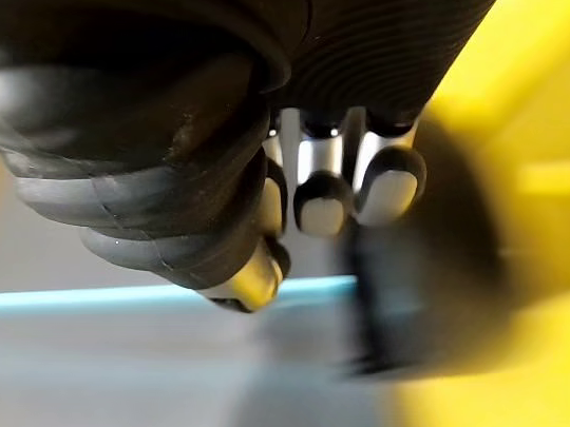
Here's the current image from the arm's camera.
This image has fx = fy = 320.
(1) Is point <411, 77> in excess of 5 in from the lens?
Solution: No.
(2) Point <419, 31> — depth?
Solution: Around 3.1 in.
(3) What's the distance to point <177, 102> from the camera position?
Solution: Around 2.1 in.
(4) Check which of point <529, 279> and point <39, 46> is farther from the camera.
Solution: Point <529, 279>.
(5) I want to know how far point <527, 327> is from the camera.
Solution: Around 6.3 in.
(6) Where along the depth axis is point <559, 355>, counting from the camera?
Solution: Around 5.8 in.
